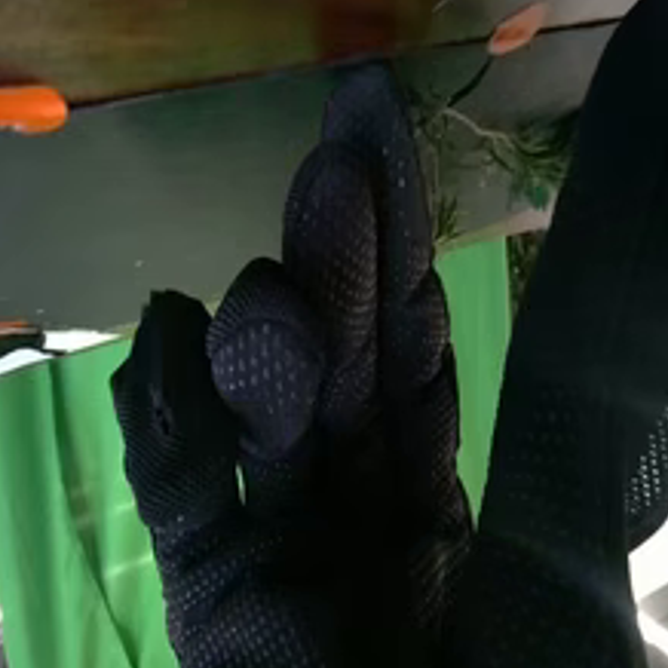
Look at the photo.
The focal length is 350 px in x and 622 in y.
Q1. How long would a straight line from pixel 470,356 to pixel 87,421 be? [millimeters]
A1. 1402

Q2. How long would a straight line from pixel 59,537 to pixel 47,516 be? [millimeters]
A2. 55

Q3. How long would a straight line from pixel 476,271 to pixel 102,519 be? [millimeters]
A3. 1452

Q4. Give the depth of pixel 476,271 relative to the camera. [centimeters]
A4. 135.7

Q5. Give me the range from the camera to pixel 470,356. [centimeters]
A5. 137.6

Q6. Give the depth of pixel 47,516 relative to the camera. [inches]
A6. 45.1

